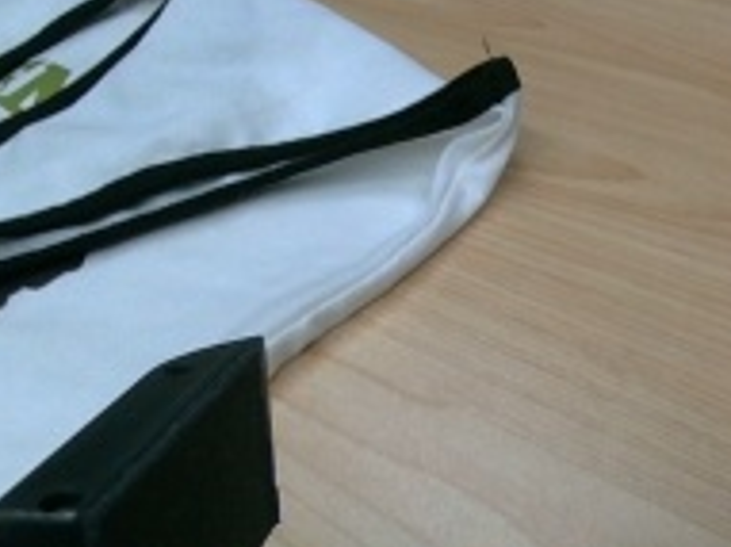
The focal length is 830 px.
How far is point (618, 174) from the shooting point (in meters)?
0.227

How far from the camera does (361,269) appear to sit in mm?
204

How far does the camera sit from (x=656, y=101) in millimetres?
250

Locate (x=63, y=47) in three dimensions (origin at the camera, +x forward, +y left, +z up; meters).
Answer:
(0.320, 0.103, 0.078)

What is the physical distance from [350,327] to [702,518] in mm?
92

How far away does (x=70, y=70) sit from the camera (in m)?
0.307

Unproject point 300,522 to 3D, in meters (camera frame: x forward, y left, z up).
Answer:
(0.165, 0.012, -0.049)

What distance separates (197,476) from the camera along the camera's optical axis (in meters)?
0.083

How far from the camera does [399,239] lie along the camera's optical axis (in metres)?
0.211

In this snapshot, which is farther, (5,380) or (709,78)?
(709,78)

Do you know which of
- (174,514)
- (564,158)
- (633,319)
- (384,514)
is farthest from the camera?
(564,158)

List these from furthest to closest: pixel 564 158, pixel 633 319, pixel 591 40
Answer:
1. pixel 591 40
2. pixel 564 158
3. pixel 633 319

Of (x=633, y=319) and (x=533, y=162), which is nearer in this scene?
(x=633, y=319)

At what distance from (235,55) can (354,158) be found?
63 mm

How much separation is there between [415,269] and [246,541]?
4.92 inches

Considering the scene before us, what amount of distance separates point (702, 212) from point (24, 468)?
0.170m

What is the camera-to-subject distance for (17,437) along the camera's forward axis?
189mm

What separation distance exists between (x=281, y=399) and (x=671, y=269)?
0.322ft

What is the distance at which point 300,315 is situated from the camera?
0.198 meters

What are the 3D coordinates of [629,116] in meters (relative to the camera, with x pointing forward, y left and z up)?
(0.247, -0.081, 0.048)

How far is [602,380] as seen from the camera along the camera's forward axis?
0.578ft

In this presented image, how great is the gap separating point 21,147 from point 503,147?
0.138 m
